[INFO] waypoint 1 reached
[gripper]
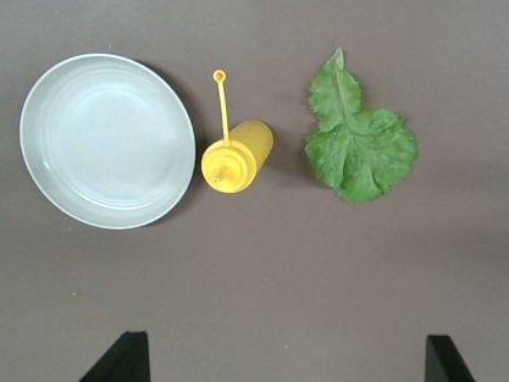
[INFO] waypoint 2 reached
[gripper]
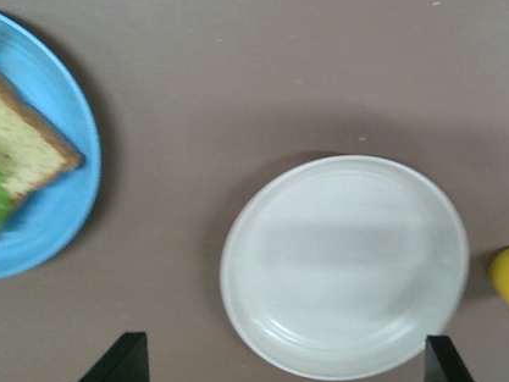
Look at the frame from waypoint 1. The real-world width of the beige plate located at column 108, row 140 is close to 7.8 inches.
